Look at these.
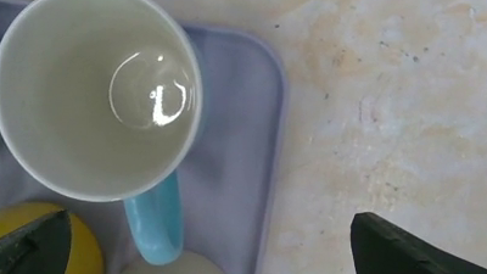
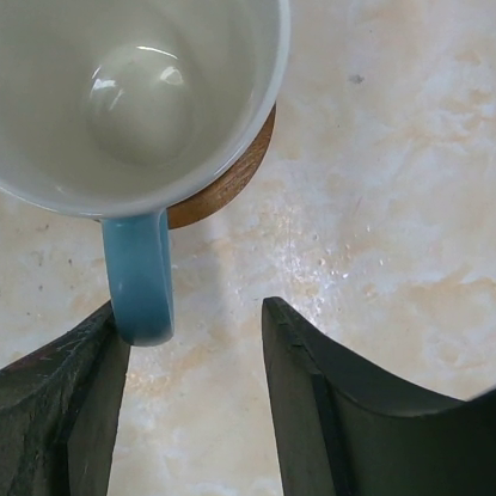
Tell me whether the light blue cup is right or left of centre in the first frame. left
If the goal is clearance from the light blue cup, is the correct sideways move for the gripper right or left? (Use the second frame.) right
